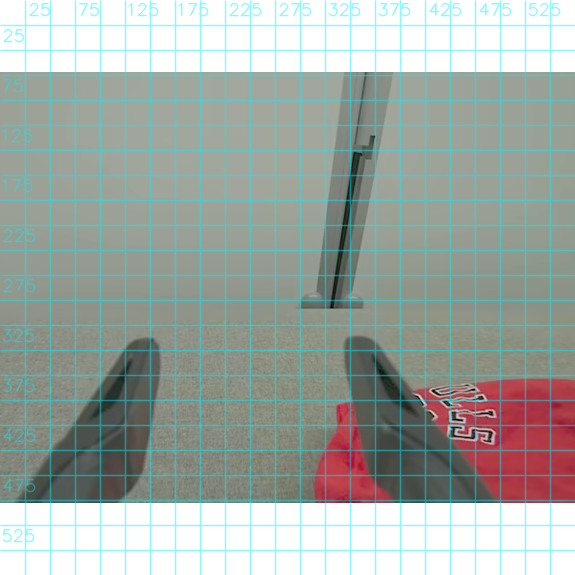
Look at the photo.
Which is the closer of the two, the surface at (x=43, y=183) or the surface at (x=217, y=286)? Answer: surface at (x=43, y=183)
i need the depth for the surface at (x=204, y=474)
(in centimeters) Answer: 25.3
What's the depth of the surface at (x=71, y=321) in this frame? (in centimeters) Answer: 42.9
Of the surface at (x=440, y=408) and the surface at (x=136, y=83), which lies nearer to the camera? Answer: surface at (x=440, y=408)
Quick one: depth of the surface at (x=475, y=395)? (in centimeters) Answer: 25.4
